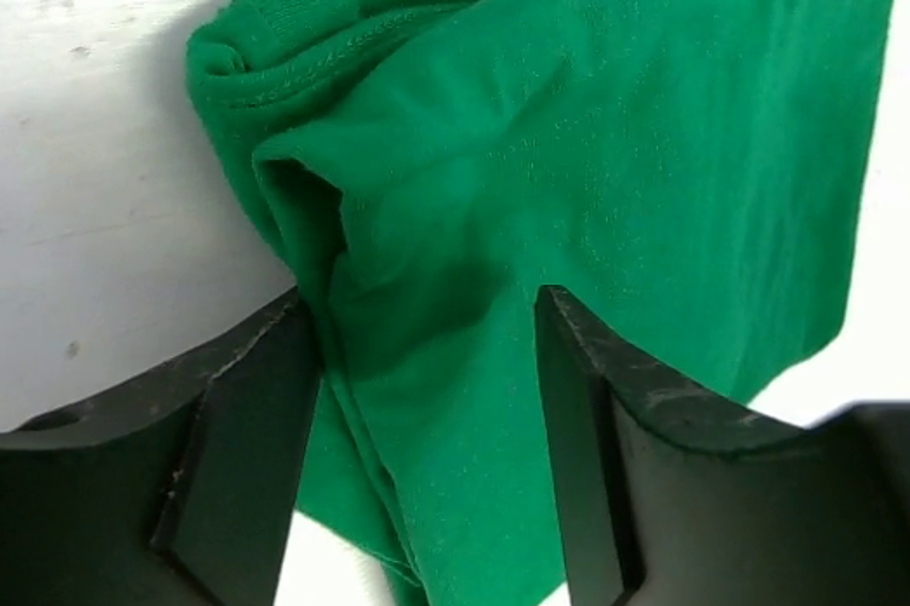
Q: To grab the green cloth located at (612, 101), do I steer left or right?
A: Right.
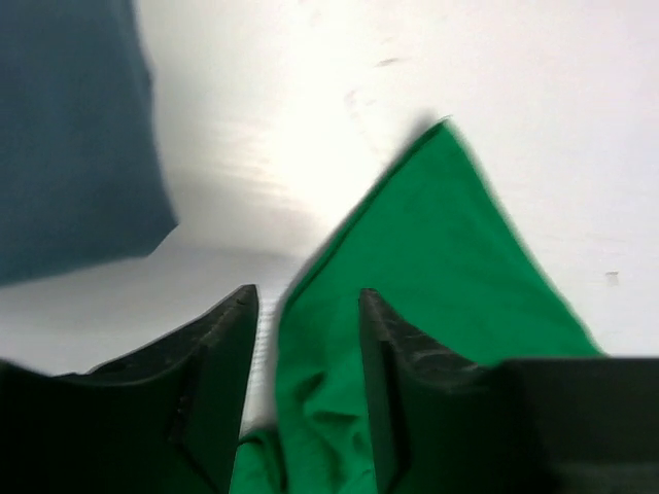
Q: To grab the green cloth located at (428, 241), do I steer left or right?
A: Right.
